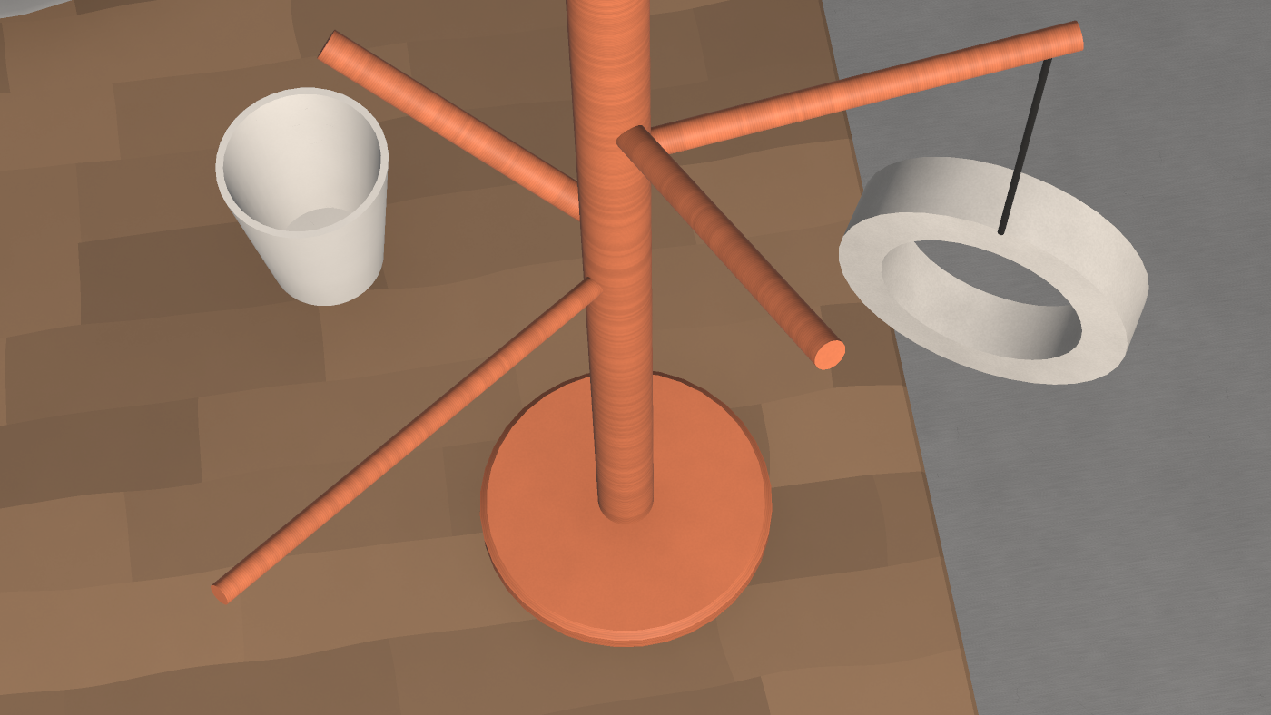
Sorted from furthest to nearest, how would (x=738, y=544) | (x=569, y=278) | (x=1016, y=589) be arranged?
1. (x=1016, y=589)
2. (x=569, y=278)
3. (x=738, y=544)

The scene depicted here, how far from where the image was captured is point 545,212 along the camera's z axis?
1.035m

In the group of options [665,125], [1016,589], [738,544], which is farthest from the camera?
[1016,589]

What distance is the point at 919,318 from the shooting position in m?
0.900

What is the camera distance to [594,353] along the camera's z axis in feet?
2.703

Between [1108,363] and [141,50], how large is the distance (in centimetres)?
46.2

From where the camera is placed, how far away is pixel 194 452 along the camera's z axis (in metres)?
0.989

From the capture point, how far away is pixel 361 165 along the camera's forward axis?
3.263 feet

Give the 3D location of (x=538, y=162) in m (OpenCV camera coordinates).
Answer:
(-0.030, -0.060, 0.744)

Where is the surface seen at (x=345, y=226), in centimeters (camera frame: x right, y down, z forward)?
(-11.3, -5.1, 94.3)

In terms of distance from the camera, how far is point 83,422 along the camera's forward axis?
0.995 m

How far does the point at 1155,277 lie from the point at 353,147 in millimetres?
1072

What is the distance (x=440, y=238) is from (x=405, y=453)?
31.4cm

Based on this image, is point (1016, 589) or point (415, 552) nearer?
point (415, 552)

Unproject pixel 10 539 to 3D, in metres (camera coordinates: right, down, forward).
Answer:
(-0.252, 0.073, 0.974)

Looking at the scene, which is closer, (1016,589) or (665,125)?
(665,125)

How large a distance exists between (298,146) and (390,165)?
2.39 inches

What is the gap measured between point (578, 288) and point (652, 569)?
0.212 meters

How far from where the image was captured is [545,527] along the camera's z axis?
3.145 feet

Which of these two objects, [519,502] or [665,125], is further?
[519,502]

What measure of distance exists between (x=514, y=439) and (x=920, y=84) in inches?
12.56

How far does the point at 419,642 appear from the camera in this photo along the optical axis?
0.953 metres

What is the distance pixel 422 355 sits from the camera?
1.007m
